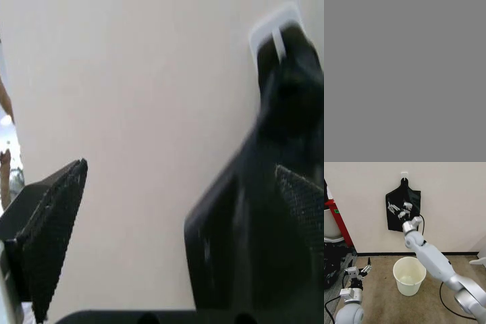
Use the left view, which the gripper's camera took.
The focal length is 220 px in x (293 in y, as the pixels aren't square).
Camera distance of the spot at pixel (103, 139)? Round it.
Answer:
37 centimetres
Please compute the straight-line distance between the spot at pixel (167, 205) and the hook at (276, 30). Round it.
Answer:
20 centimetres
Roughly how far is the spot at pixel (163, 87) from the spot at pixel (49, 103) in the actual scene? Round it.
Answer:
28 centimetres
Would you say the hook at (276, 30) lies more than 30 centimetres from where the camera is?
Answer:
no
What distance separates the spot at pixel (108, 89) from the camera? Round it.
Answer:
36 centimetres
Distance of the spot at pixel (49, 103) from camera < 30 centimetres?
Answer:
no
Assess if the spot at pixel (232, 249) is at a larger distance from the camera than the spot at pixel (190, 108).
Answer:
no
